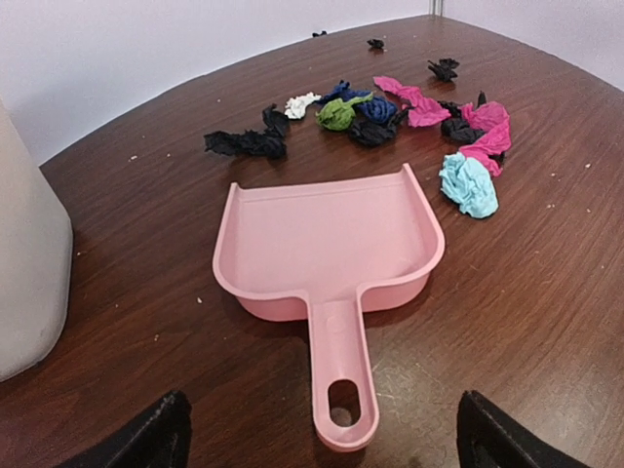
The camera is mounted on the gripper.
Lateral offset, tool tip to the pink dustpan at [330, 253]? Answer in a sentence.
Measured sideways from the fingers, the position of the pink dustpan is 0.004 m right.
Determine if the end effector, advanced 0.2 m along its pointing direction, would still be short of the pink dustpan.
no
